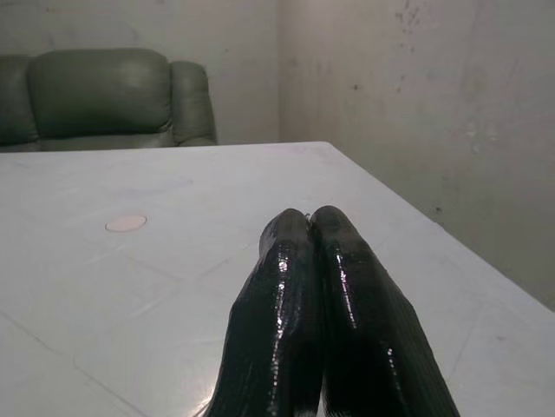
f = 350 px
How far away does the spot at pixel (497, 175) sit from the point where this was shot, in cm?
About 53.0 cm
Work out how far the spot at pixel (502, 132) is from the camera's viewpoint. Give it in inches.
About 20.3 in
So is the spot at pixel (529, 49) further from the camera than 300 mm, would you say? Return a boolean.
True
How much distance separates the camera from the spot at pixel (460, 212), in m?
About 0.611 m
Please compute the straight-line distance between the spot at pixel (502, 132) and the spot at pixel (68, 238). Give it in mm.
About 604 mm
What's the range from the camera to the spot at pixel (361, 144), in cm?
About 93.2 cm
